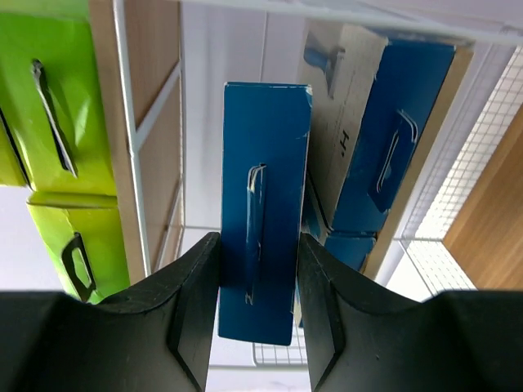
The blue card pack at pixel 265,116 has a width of 3.2cm.
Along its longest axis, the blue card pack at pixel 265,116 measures 10.4cm.
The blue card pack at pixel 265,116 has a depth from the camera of 12.0cm.
